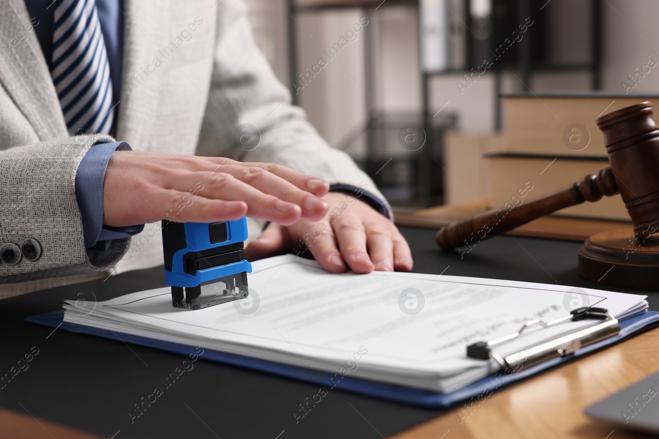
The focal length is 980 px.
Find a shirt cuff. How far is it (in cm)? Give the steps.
Pixel: (95, 195)
Opposite edges: (96, 144), (100, 240)
Apparent size = sqrt((100 - 96)^2 + (240 - 144)^2) = 96 px
Real size ≈ 6.6 cm
Depth = focal length * real size / apparent size = 980 * 6.6 / 96 = 67.4 cm
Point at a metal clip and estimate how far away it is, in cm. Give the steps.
Pixel: (552, 344)
Opposite edges: (468, 356), (617, 322)
Apparent size = sqrt((617 - 468)^2 + (356 - 322)^2) = 153 px
Real size ≈ 8.7 cm
Depth = focal length * real size / apparent size = 980 * 8.7 / 153 = 55.7 cm
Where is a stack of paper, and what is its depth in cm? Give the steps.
Pixel: (361, 319)
Opposite edges: (64, 319), (637, 314)
Apparent size = sqrt((637 - 64)^2 + (319 - 314)^2) = 573 px
Real size ≈ 35.8 cm
Depth = focal length * real size / apparent size = 980 * 35.8 / 573 = 61.2 cm
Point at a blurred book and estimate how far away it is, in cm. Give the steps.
Pixel: (549, 181)
Opposite edges: (489, 169), (621, 199)
Apparent size = sqrt((621 - 489)^2 + (199 - 169)^2) = 135 px
Real size ≈ 13.5 cm
Depth = focal length * real size / apparent size = 980 * 13.5 / 135 = 98.0 cm
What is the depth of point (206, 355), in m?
0.58
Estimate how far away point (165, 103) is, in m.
1.01
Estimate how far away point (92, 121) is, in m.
0.93
